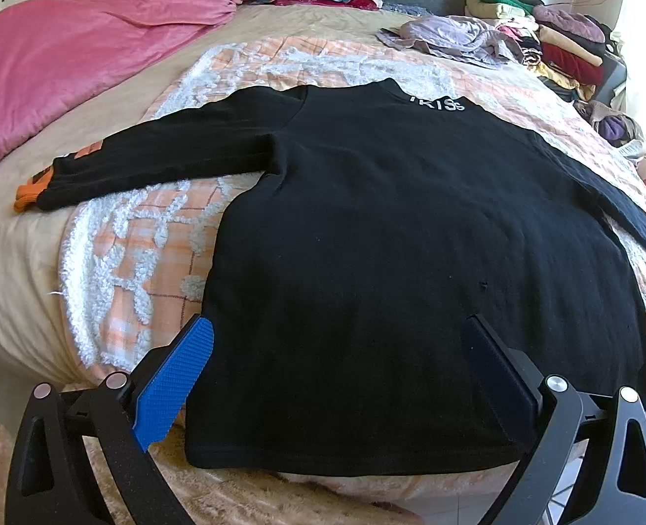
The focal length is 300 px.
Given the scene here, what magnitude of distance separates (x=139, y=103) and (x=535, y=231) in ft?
1.802

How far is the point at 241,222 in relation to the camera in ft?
0.629

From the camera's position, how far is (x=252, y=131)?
28.1 cm

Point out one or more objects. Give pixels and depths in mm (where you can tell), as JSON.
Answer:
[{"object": "black long-sleeved sweater", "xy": [385, 237], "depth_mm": 209}, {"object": "fluffy rug", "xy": [237, 513]}, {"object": "pink blanket", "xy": [64, 49]}]

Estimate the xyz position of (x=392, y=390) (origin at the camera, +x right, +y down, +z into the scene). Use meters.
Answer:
(0.040, 0.076, 0.164)

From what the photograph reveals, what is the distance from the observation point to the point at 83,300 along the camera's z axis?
0.580ft

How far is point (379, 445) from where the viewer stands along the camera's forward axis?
158mm

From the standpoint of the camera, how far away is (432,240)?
0.697 ft

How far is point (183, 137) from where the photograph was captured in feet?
0.914

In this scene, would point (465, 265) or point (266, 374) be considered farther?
point (465, 265)

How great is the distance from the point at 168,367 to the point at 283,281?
0.105 meters

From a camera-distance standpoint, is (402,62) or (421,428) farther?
(402,62)

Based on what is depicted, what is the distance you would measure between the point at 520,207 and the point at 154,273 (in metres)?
0.325

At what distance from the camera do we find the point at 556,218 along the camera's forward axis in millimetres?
247

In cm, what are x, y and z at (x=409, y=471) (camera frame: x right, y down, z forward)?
(5.4, 13.7, 15.8)

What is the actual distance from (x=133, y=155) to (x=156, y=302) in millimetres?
180

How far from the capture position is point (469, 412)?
0.523ft
